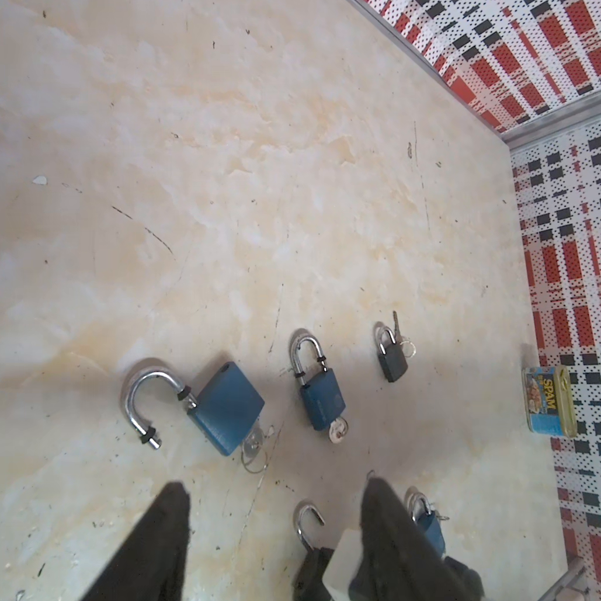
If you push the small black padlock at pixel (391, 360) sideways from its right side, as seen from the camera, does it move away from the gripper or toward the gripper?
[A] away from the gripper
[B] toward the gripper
B
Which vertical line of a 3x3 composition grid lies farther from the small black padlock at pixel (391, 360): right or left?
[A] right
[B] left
B
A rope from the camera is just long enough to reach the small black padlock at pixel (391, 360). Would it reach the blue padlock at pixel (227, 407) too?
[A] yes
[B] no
A
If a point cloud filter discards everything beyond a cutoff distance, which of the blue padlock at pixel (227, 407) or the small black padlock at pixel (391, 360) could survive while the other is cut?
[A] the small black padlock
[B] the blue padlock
B
